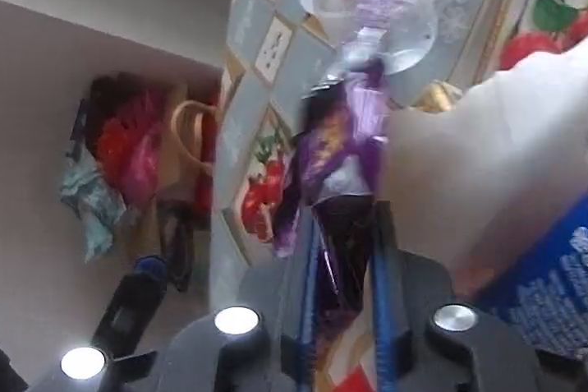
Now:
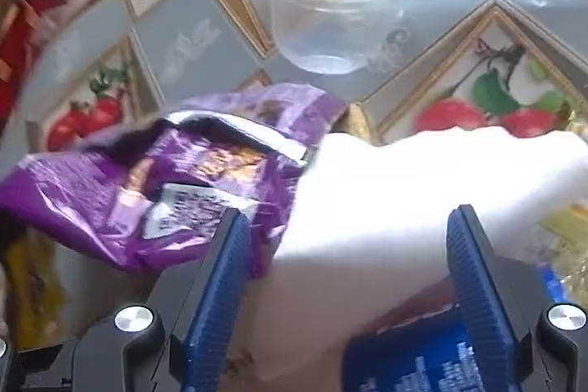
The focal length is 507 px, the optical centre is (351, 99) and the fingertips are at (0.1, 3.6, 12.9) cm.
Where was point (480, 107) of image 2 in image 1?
[544, 30]
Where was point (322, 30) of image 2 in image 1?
[395, 30]
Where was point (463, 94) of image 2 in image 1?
[527, 24]
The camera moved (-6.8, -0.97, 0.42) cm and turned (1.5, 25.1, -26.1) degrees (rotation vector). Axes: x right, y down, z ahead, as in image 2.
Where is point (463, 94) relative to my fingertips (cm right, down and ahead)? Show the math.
In image 1: (527, 24)
Lens distortion: small
Without the rotation = (527, 24) rotated by (-1.5, -25.1, 26.1) degrees = (316, 73)
Shift in x = 316 − 463 = -147 px
Pixels from centre = 316 − 351 = -35 px
Depth = (focal length × move right − pixels from centre × move ahead) / shift = (507 × (-6.8) − (-35) × 0.42) / (-147) = (-3447.6 − (-14.7)) / (-147) = -3432.9 / (-147) = 23.4 cm
Right of the camera = (x − centre x) × depth / focal length = (463 − 351) × 23.4 / 507 = 5.2 cm
Down from the camera = (y − centre y) × depth / focal length = (94 − 99) × 23.4 / 507 = -0.2 cm
From the fingertips = (right, down, depth) − fingertips = (5.2, -0.2, 23.4) − (0.1, 3.6, 12.9) = (5.1, -3.8, 10.5) cm
Would closing now pinch that exact spot? no
